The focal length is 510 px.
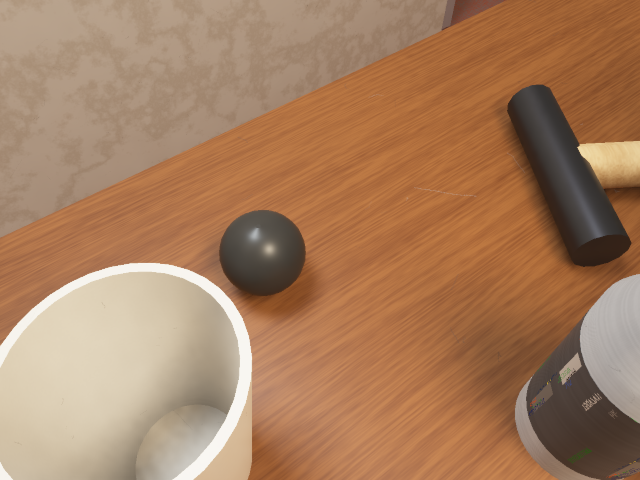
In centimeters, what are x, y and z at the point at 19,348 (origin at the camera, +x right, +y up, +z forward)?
(-8.1, -2.9, 13.7)

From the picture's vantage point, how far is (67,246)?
0.27 m

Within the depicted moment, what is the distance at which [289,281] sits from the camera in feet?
0.75

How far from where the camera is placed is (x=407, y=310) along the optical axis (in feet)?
0.79

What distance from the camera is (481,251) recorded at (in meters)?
0.26

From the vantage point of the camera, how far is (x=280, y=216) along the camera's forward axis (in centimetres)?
23.0

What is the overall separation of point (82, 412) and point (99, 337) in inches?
1.03

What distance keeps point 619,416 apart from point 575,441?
2.9 centimetres

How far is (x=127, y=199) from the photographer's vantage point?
0.28 m

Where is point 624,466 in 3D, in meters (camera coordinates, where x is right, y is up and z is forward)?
(0.100, -0.074, 0.167)

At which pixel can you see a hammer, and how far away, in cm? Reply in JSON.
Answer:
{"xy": [575, 176], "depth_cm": 25.6}

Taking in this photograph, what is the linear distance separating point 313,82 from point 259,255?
55.9 cm

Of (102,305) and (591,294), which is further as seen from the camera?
(591,294)

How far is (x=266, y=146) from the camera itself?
1.009 feet

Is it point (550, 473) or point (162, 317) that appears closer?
point (162, 317)

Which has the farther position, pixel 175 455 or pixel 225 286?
pixel 225 286

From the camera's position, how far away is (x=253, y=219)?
22.4cm

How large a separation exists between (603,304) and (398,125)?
7.60 inches
